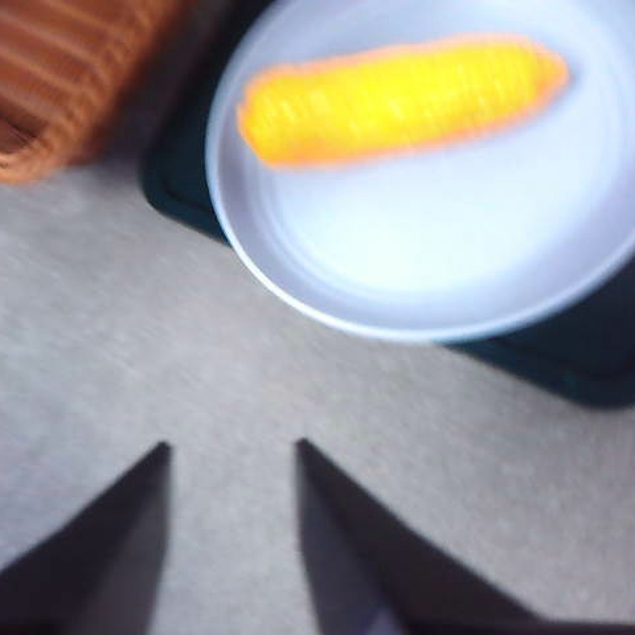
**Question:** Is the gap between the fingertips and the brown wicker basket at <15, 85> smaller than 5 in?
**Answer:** No

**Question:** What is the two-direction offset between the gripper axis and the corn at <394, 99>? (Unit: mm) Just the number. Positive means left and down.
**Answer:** [-70, -66]

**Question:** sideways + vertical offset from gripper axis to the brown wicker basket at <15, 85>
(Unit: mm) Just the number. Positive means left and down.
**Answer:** [134, -71]

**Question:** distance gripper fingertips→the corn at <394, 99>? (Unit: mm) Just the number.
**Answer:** 192

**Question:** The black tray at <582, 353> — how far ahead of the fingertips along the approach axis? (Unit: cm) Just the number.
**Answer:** 12.1

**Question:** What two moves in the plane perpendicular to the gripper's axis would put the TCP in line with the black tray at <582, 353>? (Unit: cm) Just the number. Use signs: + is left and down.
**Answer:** [-14.5, 3.2]

